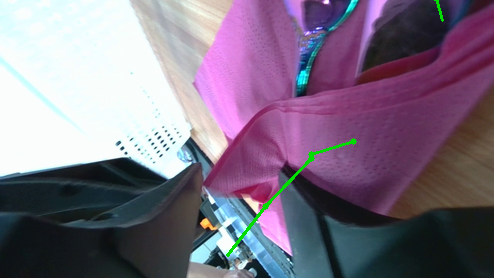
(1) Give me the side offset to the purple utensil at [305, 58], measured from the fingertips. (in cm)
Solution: 2.1 right
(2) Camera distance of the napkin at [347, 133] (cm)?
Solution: 7.9
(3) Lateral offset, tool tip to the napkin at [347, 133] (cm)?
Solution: 3.4 right
